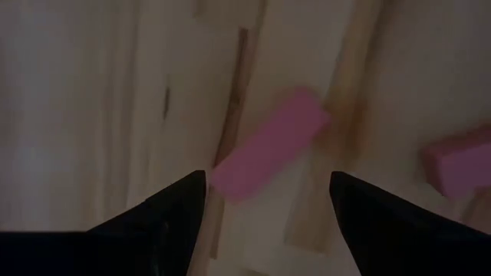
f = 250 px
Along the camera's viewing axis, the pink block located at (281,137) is 15.1 centimeters out.
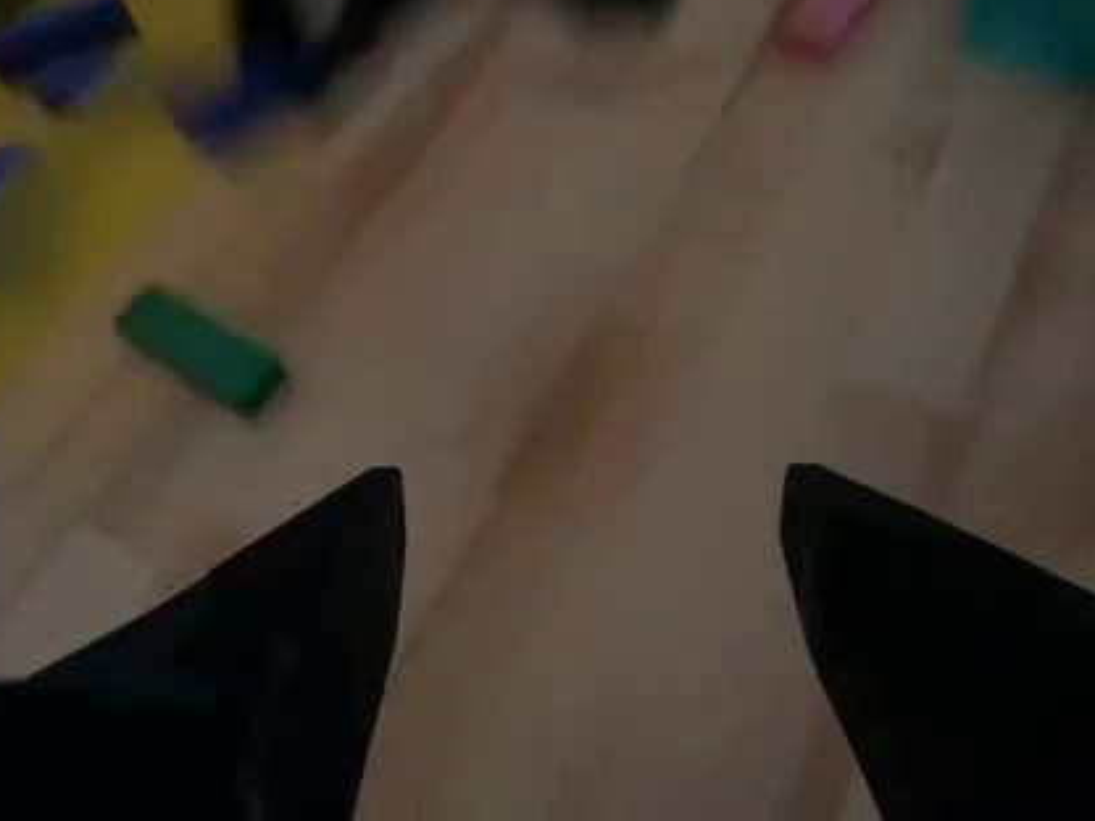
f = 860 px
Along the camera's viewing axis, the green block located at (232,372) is 33.6 centimeters out.
